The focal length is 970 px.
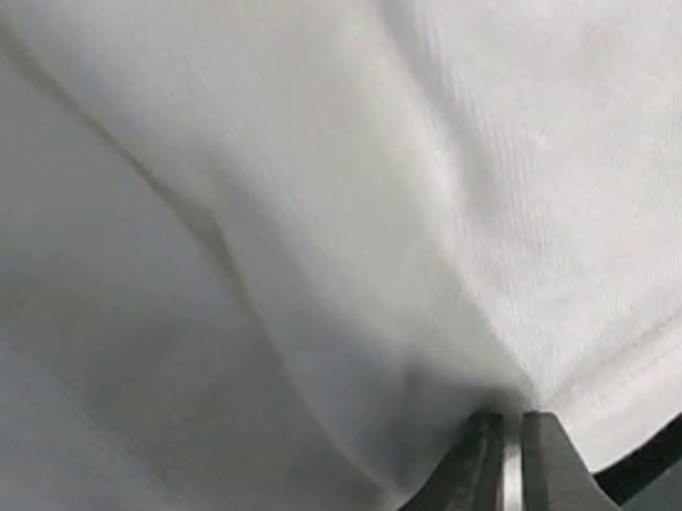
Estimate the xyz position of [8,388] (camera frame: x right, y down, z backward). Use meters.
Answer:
(-0.032, 0.013, -0.101)

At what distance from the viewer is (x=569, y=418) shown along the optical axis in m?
0.146

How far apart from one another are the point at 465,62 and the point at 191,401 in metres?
0.049

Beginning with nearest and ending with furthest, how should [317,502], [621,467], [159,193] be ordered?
[159,193] → [317,502] → [621,467]

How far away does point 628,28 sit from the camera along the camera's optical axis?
0.108 metres

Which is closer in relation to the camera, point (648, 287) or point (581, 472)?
point (581, 472)

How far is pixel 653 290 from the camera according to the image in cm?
13.8

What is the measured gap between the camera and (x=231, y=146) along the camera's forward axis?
94 millimetres

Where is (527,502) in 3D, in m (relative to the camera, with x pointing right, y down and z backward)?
(0.023, 0.030, -0.116)

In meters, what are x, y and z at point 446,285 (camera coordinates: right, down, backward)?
(0.013, 0.003, -0.118)

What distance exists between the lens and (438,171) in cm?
10.9

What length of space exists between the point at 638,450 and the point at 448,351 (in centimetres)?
7.7

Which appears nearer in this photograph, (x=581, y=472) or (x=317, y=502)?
(x=581, y=472)

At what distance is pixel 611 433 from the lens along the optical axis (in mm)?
154

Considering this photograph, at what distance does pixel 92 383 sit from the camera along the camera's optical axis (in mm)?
106

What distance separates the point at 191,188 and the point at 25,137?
15 mm

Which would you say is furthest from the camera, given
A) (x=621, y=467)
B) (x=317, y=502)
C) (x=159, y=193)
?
(x=621, y=467)

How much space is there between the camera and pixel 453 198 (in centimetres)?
11.2

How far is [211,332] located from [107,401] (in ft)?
0.043

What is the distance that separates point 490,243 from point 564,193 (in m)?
0.011

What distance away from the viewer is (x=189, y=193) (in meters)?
0.097
